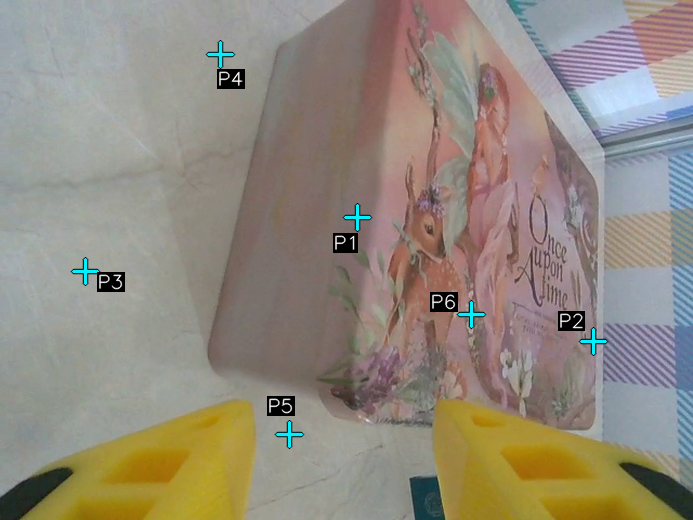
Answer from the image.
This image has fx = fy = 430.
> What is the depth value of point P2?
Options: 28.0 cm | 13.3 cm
28.0 cm
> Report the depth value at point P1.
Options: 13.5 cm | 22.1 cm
13.5 cm
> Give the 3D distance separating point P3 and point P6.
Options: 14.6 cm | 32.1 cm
14.6 cm
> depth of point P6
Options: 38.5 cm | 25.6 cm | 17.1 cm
17.1 cm
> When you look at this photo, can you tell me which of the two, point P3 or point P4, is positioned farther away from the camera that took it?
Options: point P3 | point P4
point P4
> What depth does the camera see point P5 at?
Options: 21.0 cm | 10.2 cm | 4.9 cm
21.0 cm
